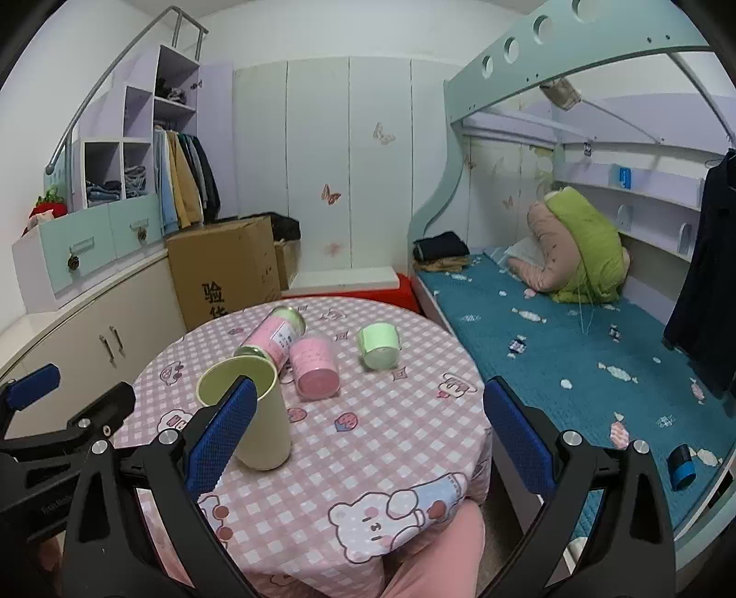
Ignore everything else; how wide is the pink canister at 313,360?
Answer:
5.6 centimeters
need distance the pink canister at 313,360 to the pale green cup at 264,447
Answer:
13.4 centimeters
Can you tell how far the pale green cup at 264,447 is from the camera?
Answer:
22.4 centimeters
